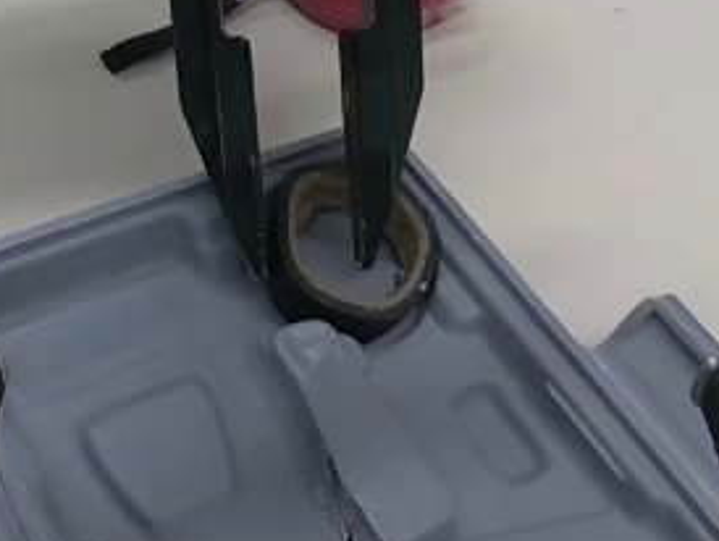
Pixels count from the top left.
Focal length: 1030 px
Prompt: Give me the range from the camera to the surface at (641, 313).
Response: 21.8 cm

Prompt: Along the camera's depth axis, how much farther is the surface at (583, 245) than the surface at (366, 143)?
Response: 5.1 cm

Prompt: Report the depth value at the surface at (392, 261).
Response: 24.0 cm

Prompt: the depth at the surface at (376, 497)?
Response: 19.7 cm

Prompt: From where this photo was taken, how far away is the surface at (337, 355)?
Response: 21.7 cm

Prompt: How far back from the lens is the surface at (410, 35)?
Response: 21.4 cm

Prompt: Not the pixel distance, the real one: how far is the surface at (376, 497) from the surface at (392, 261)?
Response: 6.3 cm

